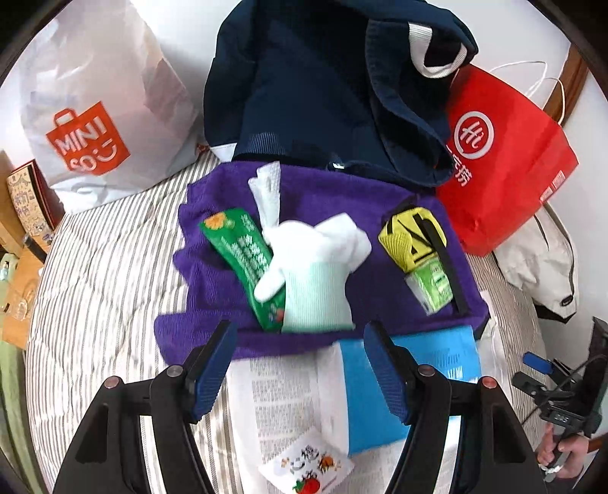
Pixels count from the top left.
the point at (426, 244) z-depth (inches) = 11.1
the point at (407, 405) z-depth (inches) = 2.4
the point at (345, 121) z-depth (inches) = 11.8
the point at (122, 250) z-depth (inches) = 8.3
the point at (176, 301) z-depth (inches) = 7.9
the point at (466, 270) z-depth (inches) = 10.2
